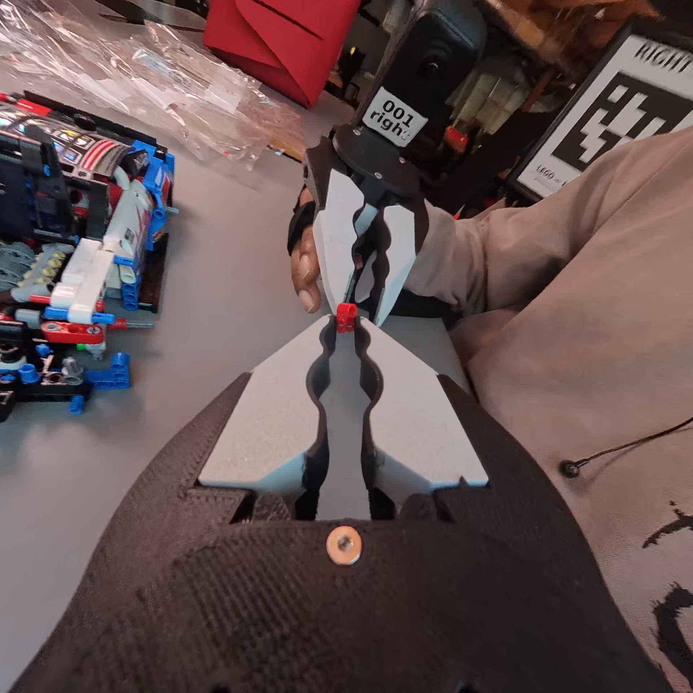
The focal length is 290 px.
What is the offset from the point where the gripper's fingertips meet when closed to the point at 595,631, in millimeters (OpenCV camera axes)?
(38, 58, -109)

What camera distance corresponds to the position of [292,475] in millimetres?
68

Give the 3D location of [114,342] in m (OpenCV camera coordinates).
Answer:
(-0.146, -0.003, 0.183)

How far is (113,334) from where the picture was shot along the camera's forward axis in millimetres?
186

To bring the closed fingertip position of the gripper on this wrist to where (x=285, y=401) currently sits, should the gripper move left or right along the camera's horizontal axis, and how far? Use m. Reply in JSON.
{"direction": "left", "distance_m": 0.018}

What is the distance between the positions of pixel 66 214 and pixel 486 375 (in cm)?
33.4

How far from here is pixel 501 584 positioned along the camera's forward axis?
0.05 m

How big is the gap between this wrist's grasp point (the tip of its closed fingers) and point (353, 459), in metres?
0.10

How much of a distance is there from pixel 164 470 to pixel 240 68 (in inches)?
42.43

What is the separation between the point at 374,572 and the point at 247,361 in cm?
18.8

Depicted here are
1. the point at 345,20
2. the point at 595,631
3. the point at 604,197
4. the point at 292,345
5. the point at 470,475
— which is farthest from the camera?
the point at 345,20

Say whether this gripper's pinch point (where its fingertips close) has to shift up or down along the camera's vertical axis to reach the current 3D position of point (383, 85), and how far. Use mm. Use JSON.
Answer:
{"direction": "up", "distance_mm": 154}

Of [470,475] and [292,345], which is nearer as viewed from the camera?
[470,475]

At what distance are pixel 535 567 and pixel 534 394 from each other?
0.23 m

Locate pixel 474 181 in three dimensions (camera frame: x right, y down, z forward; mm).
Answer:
(473, -612, 1075)

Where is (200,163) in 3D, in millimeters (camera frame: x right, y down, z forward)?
(-199, -249, 396)

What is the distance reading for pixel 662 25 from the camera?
503 millimetres

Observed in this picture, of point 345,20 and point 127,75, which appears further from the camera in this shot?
point 345,20

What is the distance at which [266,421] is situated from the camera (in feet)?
0.26

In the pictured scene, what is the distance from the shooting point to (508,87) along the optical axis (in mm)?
4907

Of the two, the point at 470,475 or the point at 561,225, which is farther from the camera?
the point at 561,225

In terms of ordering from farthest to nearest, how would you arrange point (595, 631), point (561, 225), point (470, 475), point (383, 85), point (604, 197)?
point (561, 225)
point (604, 197)
point (383, 85)
point (470, 475)
point (595, 631)

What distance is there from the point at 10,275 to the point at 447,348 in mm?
360

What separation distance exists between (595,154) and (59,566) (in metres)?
0.92

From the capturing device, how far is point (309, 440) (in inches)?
2.89

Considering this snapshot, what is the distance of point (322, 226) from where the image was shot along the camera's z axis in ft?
0.55

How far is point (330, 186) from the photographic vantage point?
0.596ft
